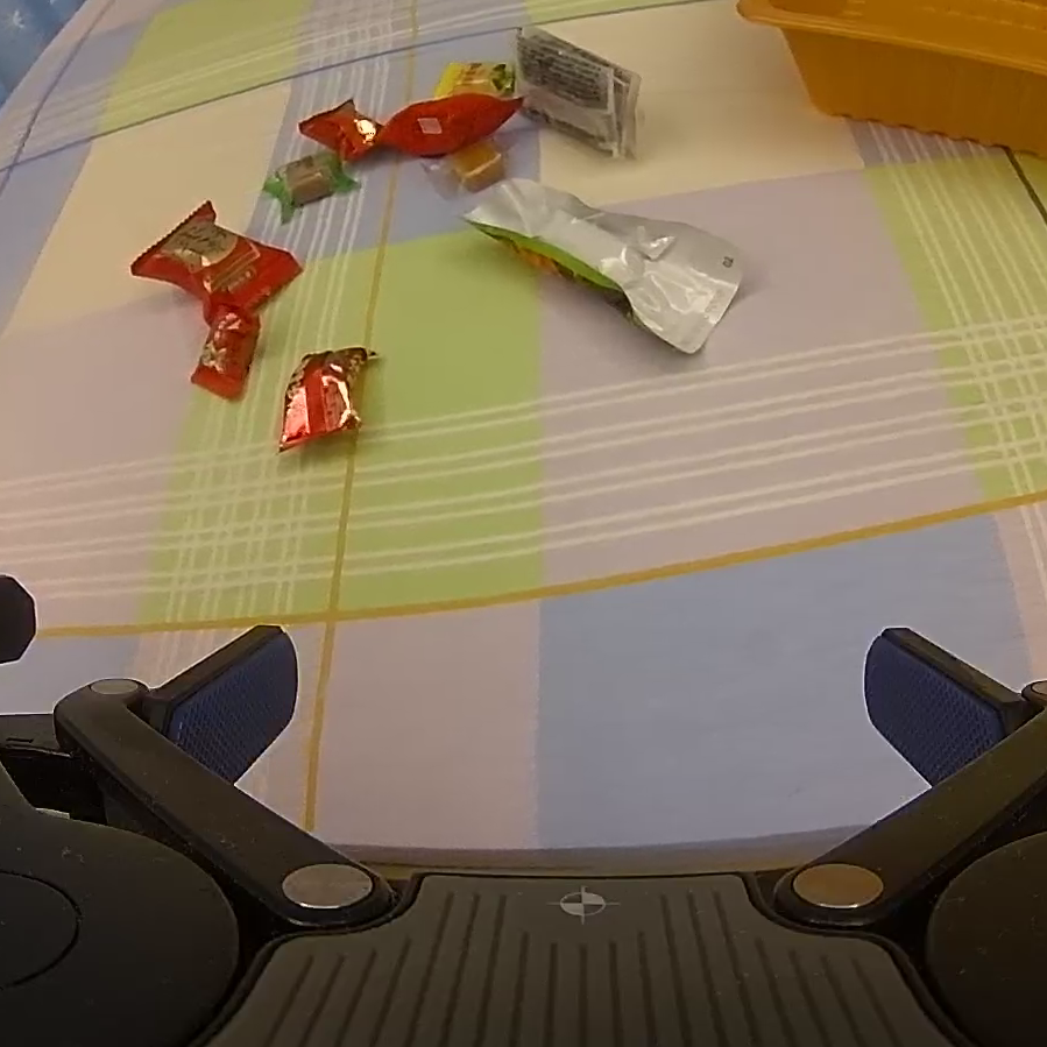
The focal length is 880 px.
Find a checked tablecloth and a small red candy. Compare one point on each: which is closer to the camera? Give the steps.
Checked tablecloth: at (816, 436), depth ~ 29.2 cm
Small red candy: at (225, 351), depth ~ 34.1 cm
Compare the depths: 29.2 < 34.1
Answer: checked tablecloth
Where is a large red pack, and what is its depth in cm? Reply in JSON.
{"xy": [216, 256], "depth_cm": 35.6}
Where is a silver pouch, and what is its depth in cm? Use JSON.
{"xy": [624, 256], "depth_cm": 32.1}
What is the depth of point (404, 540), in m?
0.29
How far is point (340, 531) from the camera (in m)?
0.30
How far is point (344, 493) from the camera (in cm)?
30.9
